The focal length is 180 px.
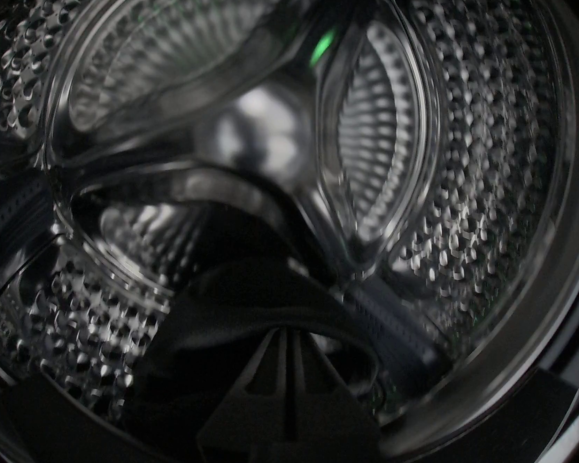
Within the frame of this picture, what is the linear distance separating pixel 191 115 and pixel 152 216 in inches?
4.15

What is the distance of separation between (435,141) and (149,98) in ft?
1.098

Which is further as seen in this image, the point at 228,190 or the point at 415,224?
the point at 415,224

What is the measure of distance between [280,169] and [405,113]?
194 millimetres

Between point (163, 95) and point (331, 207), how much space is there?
19.5 centimetres

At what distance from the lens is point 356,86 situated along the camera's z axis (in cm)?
14.6

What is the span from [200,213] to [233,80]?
0.123m

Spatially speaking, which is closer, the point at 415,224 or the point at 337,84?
the point at 337,84

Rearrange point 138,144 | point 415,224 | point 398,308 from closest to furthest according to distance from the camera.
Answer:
point 138,144 → point 398,308 → point 415,224

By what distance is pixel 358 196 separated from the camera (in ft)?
0.687

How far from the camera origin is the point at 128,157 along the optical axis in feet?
0.416

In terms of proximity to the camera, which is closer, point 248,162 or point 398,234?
point 248,162

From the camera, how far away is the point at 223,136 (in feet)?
0.438

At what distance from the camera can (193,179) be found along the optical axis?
0.493ft

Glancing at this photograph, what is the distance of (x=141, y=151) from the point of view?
0.414 ft

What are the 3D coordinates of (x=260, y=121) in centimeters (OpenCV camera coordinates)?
(-2.3, -9.1, 13.3)

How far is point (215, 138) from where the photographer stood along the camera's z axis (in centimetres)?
13.3

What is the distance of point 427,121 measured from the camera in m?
0.187

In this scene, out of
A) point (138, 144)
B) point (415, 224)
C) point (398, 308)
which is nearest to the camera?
point (138, 144)

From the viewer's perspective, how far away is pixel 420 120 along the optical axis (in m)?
0.190

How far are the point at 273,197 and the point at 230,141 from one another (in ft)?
0.212

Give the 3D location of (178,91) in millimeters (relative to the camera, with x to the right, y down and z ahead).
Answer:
(-88, -112, 106)

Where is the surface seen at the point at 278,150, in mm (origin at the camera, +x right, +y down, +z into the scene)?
(-10, -71, 150)
